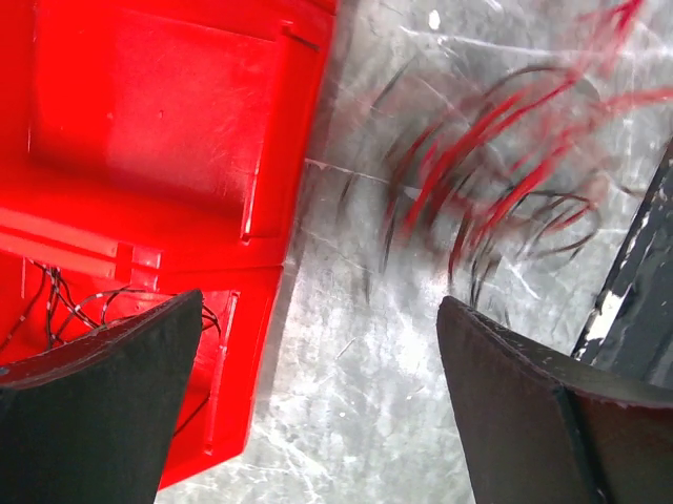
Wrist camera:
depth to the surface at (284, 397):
26.7 cm
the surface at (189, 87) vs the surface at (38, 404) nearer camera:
The surface at (38, 404)
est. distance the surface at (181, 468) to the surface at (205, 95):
20.1 cm
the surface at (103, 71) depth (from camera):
22.7 cm
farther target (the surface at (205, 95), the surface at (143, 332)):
The surface at (205, 95)
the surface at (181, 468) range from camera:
21.4 cm
